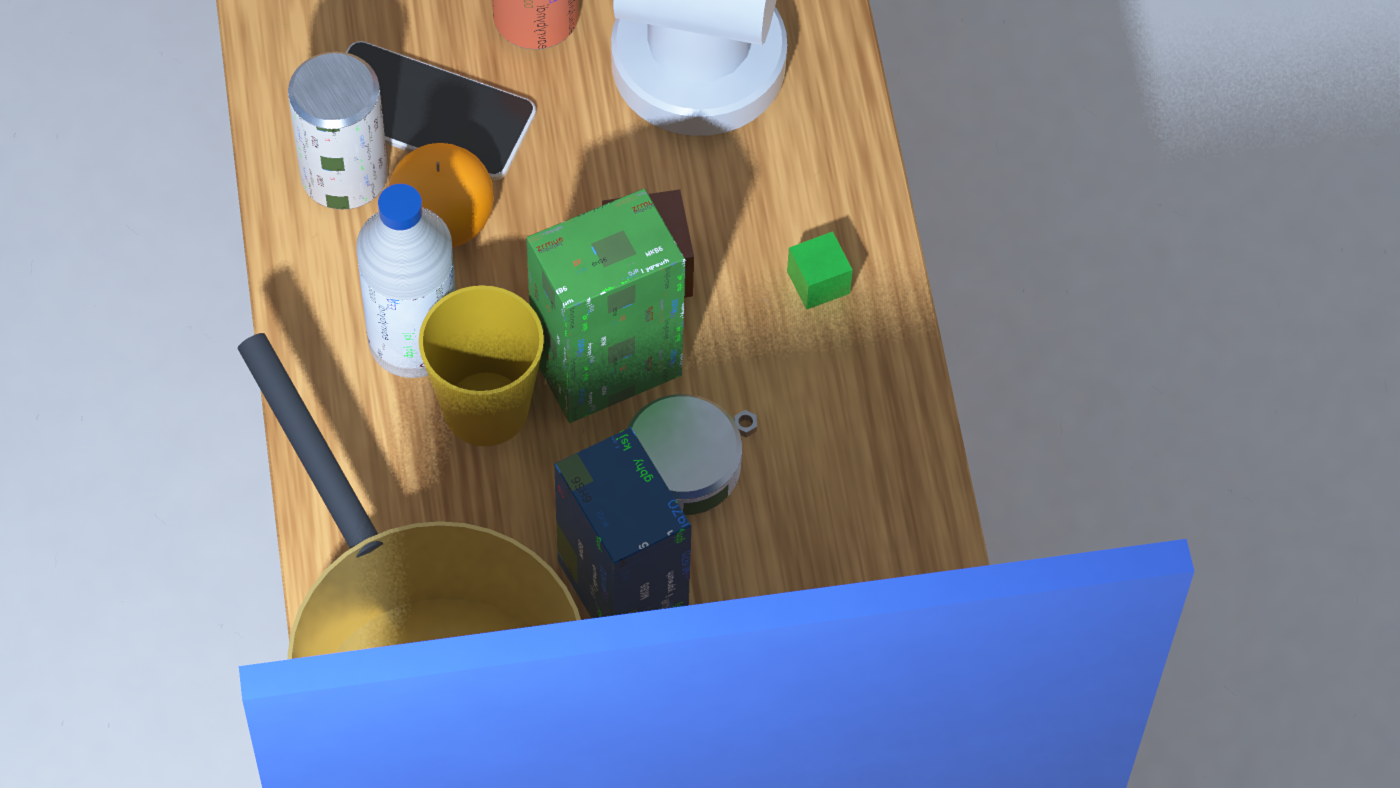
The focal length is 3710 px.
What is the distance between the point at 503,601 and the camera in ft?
8.552

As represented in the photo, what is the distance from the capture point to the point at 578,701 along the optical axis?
2.049 m

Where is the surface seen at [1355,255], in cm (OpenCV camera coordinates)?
(61.4, -13.0, 347.2)

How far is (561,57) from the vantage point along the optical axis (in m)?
2.844

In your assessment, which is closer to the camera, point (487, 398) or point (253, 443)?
point (487, 398)

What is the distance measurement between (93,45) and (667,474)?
1.146 metres

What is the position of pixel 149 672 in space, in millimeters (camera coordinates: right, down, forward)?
(-483, 244, 3250)

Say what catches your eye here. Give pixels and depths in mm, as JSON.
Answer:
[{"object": "phone", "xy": [446, 109], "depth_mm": 2810}, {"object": "cup", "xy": [482, 361], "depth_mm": 2697}]

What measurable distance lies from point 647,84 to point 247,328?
2.453ft

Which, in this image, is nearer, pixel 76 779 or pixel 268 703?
pixel 268 703

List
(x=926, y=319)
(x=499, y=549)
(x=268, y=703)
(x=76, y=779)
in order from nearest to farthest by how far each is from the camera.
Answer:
(x=268, y=703), (x=499, y=549), (x=926, y=319), (x=76, y=779)

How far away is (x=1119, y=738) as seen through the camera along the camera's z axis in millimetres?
2224

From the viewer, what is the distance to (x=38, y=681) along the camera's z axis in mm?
3244

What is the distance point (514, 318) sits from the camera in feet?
8.672

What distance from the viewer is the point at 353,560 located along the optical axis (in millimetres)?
2525

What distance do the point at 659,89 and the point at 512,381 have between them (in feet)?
0.850

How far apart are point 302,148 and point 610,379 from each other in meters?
0.288

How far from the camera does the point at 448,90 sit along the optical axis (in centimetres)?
281.8
